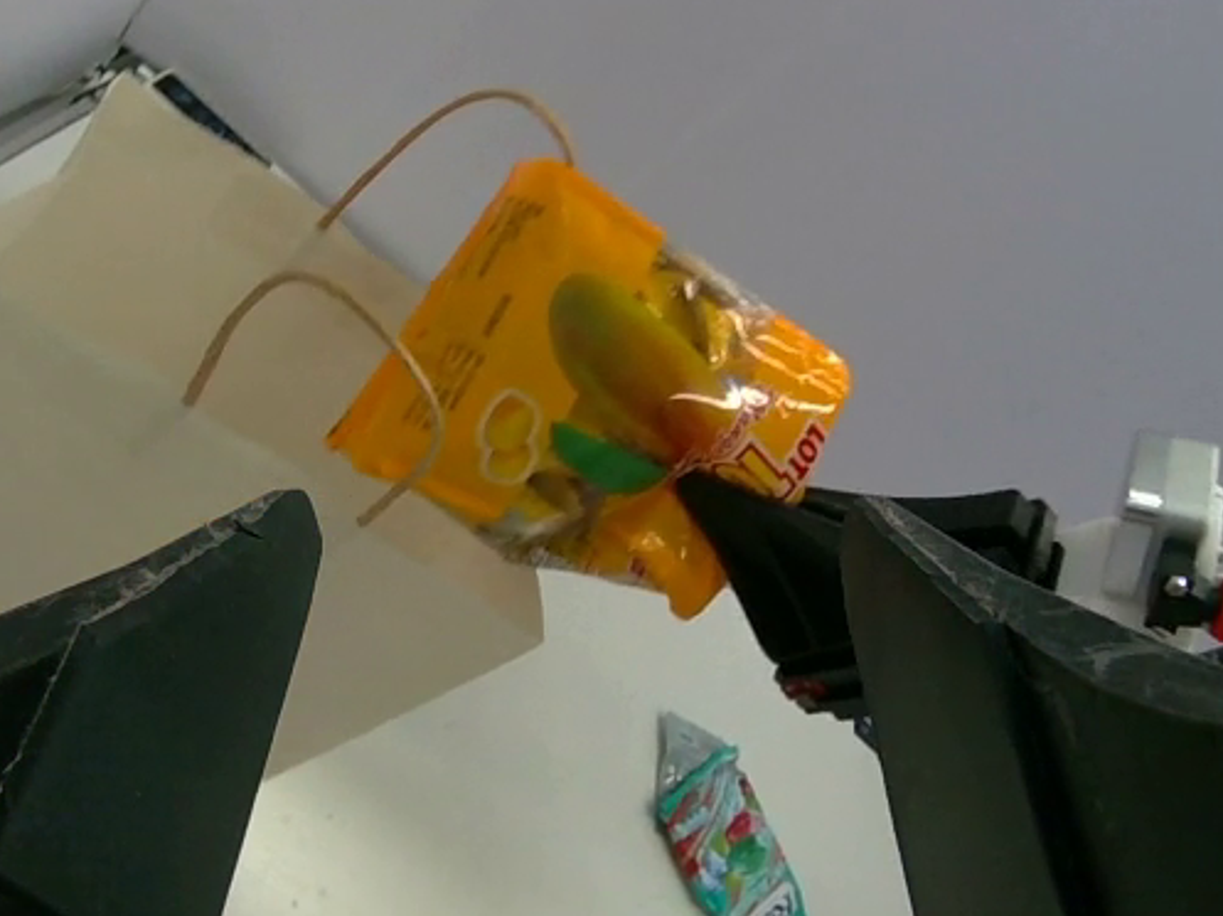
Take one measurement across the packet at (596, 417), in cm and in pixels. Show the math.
Physical size ≈ 12.7 cm
Opposite edges: (502, 550), (705, 265)
Size in the image = √((705 − 502)² + (550 − 265)²) = 350 px
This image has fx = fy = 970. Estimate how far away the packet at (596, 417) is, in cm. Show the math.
Depth = focal length × physical size / size in the image = 970 × 12.7 / 350 = 35.2 cm
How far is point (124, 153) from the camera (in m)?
0.371
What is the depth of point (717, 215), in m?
0.814
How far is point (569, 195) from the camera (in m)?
0.319
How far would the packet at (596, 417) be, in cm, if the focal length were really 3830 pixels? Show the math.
Depth = focal length × physical size / size in the image = 3830 × 12.7 / 350 = 139.0 cm
